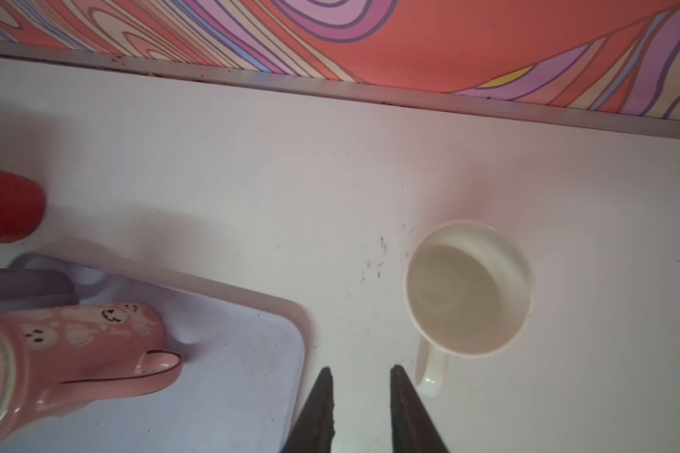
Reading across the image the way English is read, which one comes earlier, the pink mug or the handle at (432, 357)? the pink mug
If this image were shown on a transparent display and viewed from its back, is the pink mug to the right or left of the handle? right
